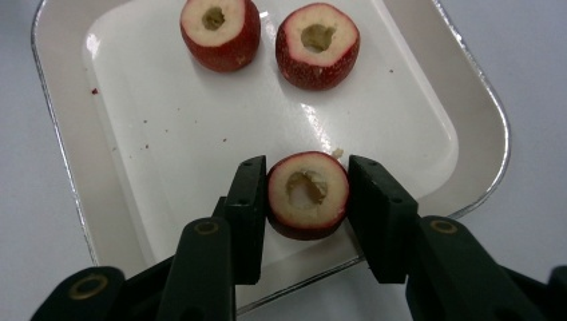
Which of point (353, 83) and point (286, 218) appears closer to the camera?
point (286, 218)

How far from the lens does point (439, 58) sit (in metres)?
0.11

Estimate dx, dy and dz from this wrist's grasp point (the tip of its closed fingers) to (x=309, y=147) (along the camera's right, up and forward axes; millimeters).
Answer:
(2, 12, 4)

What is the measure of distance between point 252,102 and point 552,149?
121mm

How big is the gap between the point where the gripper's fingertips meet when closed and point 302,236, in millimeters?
28

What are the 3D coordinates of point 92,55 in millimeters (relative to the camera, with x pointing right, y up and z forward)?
(-87, 48, 132)

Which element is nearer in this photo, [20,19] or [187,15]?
[187,15]

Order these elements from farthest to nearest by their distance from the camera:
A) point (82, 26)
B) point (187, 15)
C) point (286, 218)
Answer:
point (82, 26) > point (187, 15) > point (286, 218)

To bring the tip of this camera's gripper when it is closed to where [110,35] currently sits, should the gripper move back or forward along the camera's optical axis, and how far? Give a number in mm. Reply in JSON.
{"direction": "forward", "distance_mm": 21}

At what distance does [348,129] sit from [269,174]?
46 mm

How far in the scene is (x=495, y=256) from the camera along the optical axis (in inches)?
4.26

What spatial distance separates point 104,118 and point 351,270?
0.397 ft

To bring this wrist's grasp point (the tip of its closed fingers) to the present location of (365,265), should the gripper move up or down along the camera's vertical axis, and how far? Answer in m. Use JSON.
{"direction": "down", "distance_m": 0.034}

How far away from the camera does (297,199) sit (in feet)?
0.28

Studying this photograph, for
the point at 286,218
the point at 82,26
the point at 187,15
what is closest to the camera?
the point at 286,218

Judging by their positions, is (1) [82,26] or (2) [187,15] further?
(1) [82,26]

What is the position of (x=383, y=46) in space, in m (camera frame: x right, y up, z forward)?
(0.043, 0.048, 0.123)

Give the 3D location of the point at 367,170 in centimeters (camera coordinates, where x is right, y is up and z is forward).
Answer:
(2.4, -0.3, 8.3)

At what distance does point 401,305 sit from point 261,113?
92 millimetres

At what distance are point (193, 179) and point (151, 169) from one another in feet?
0.06

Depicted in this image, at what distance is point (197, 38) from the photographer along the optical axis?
0.11 metres

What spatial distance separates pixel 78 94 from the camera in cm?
12.5

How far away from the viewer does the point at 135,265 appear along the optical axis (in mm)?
110

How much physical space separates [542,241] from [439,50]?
82 mm

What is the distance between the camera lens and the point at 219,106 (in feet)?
0.40

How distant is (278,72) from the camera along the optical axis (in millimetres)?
123

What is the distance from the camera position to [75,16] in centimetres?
12.8
